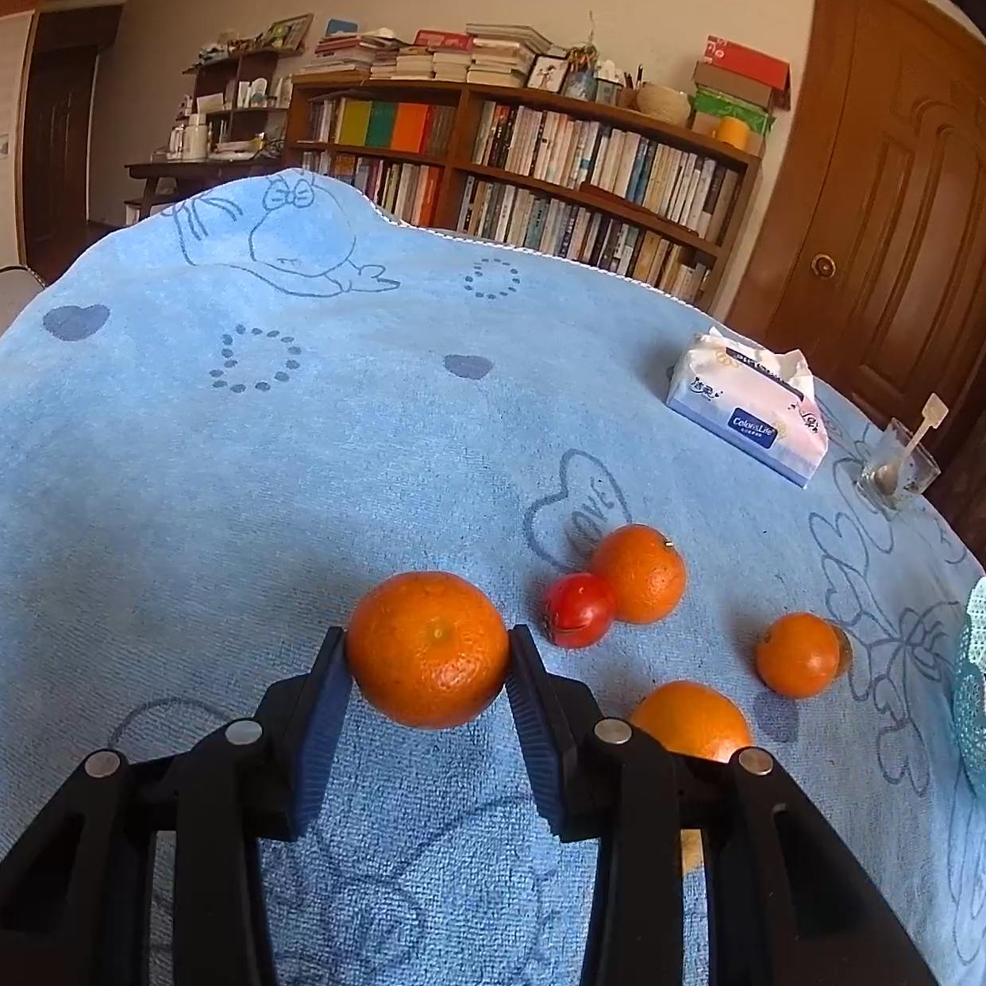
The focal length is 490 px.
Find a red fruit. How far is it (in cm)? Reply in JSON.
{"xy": [580, 605], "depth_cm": 15.5}
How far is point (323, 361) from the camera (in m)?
0.259
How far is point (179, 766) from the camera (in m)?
0.068
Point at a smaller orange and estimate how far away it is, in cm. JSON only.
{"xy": [800, 648], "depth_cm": 15.0}
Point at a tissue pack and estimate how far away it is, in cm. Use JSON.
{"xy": [748, 393], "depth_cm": 27.6}
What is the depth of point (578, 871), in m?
0.109
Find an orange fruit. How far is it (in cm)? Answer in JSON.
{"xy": [425, 641], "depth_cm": 10.2}
